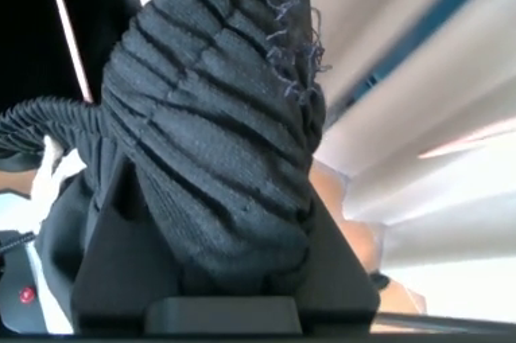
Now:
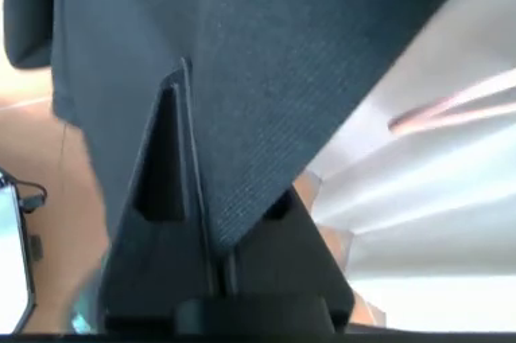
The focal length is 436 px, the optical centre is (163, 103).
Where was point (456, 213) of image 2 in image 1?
[479, 201]
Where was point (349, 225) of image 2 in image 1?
[380, 218]
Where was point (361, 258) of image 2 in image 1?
[396, 247]
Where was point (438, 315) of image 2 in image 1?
[475, 294]
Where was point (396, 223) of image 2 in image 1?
[425, 214]
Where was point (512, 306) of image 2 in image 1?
out of view
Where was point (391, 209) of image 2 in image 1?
[418, 201]
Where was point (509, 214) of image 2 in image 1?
out of view
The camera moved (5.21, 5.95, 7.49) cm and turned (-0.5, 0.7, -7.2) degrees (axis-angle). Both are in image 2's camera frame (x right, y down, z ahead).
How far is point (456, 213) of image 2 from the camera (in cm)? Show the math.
Match in image 1: (479, 201)
Lens distortion: too large to triangulate
Depth ≈ 71.7 cm
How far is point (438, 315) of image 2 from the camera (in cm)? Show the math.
Match in image 1: (475, 294)
Lens distortion: too large to triangulate
Depth ≈ 88.2 cm
